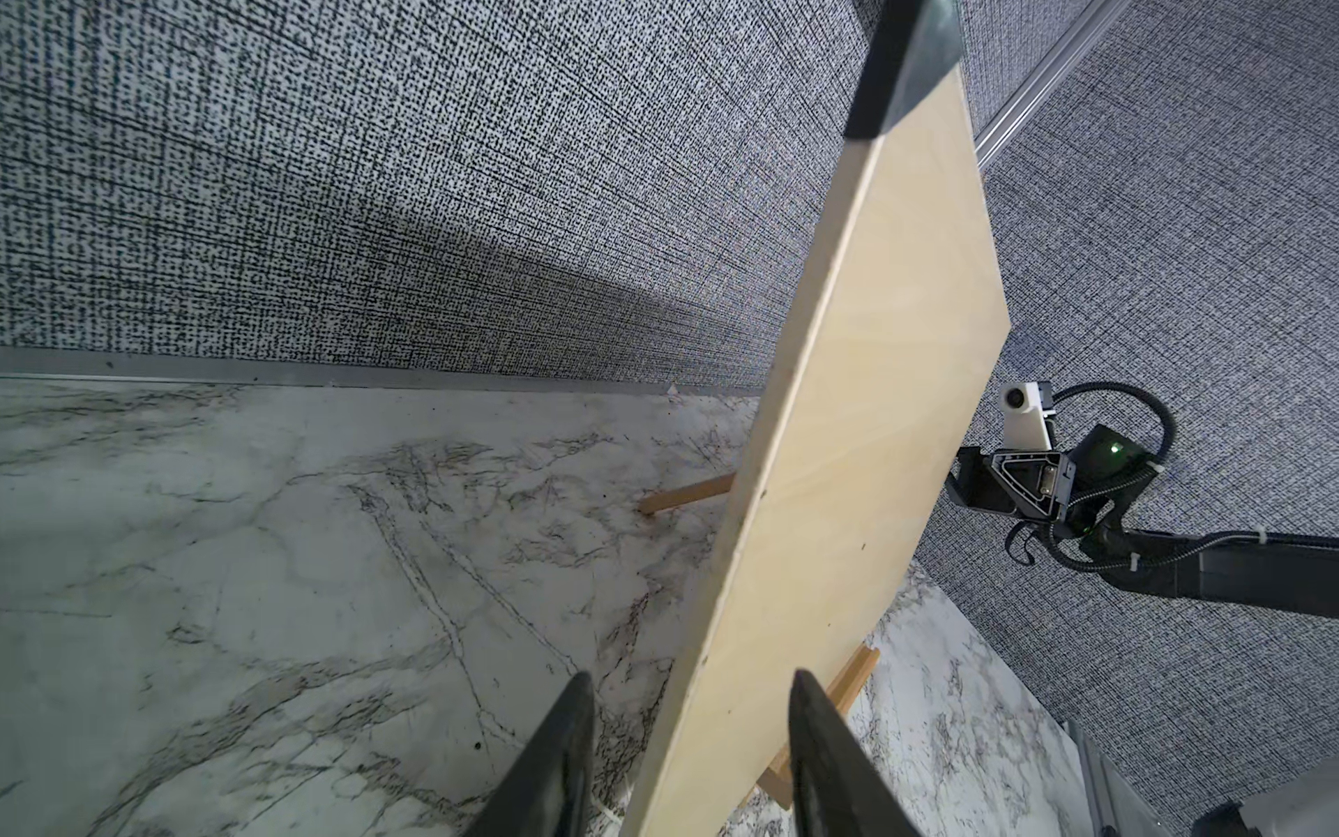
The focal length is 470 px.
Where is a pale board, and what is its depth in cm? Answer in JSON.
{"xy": [895, 329], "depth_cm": 15.9}
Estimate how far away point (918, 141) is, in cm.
11.6
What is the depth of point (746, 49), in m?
0.41
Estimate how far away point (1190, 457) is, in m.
0.66
